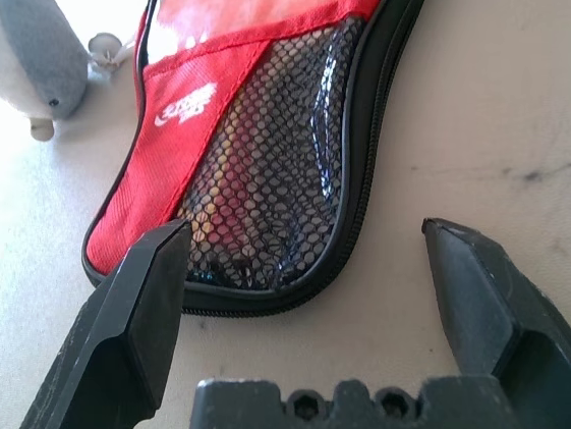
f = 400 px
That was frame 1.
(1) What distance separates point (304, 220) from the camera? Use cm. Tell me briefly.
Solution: 13.8cm, roughly.
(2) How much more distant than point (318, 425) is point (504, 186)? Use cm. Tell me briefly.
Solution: Point (504, 186) is 6.9cm farther back.
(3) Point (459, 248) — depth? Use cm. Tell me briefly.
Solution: Looks like 10.2cm.
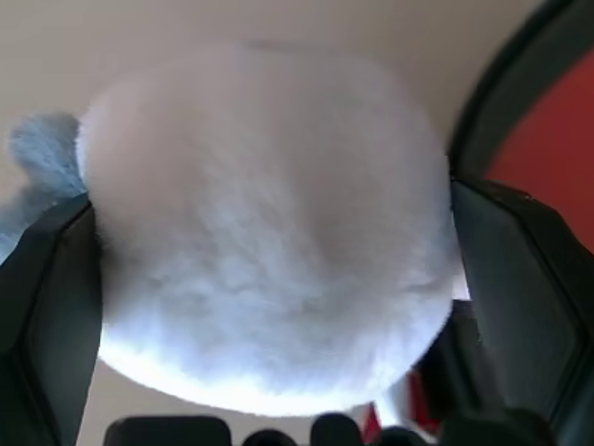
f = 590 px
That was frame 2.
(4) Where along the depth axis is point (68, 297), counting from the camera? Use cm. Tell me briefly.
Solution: 9.5cm from the camera.
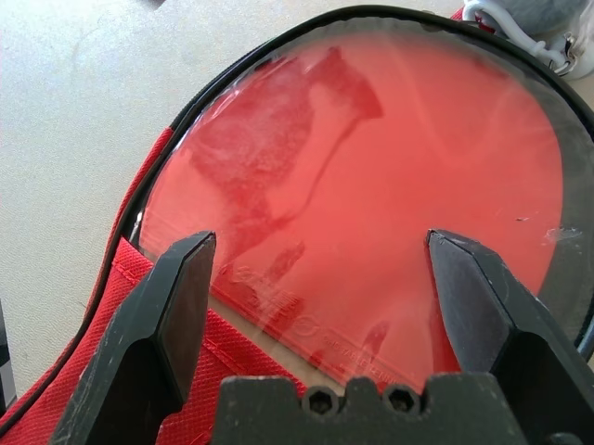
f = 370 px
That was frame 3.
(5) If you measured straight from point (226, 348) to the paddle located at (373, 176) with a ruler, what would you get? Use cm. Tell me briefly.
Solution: Looks like 8.3cm.
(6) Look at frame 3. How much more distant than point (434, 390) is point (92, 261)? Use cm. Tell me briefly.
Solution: Looks like 10.2cm.
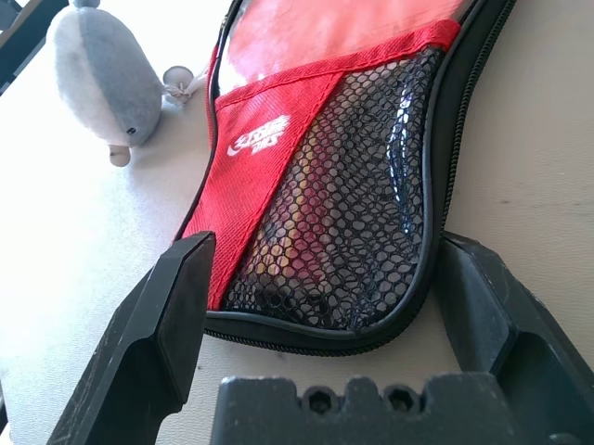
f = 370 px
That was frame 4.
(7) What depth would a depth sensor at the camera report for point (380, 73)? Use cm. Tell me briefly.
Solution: I'd say 14.7cm.
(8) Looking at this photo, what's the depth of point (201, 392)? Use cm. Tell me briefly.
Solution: It's roughly 14.6cm from the lens.
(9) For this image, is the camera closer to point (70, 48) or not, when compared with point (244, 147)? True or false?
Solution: False.
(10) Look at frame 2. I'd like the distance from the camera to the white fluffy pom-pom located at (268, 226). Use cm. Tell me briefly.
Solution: That's 11.0cm.
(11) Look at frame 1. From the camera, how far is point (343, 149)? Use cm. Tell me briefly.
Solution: It's roughly 13.9cm from the lens.
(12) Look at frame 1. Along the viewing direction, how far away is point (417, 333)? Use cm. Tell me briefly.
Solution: 12.0cm, roughly.
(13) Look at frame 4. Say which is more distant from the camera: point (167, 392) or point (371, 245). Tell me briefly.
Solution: Probably point (371, 245).
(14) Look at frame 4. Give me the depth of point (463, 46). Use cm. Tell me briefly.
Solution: 13.4cm or so.
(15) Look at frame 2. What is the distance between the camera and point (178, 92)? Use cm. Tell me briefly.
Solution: It's about 11.4cm away.
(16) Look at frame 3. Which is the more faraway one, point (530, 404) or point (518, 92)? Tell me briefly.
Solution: The more distant is point (518, 92).
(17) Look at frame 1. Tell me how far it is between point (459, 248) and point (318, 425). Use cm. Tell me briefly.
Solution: Approximately 6.4cm.
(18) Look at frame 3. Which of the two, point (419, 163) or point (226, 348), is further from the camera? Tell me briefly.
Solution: Farther: point (419, 163)
